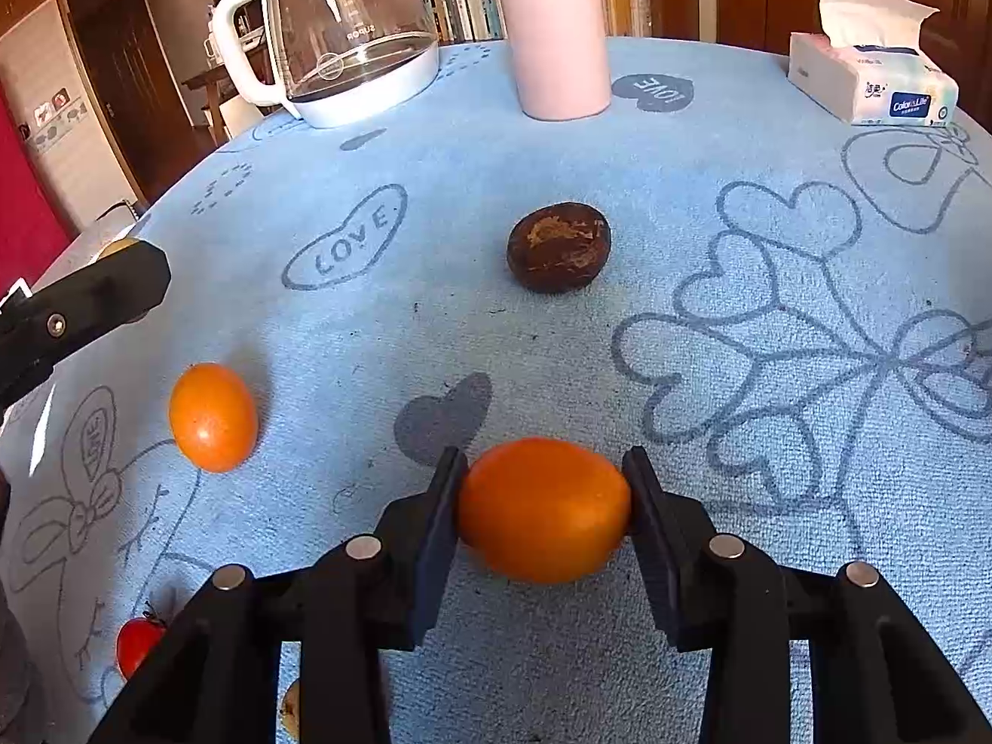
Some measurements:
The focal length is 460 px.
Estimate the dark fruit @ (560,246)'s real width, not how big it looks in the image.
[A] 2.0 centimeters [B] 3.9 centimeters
[B]

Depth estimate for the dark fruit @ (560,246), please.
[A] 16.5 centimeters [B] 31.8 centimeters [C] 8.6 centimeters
[A]

